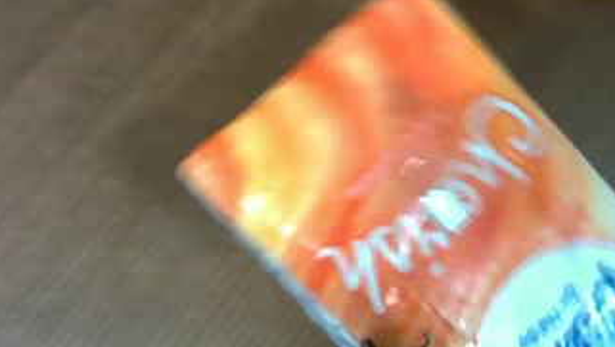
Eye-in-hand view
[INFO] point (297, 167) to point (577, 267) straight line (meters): 0.046
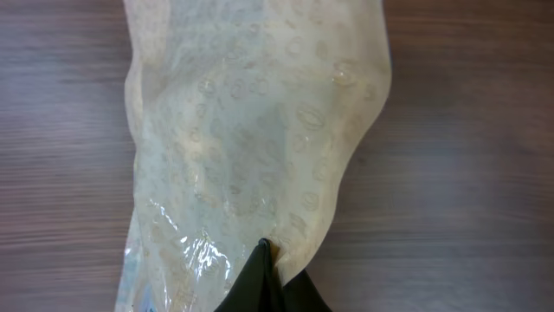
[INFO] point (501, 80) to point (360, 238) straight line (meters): 0.142
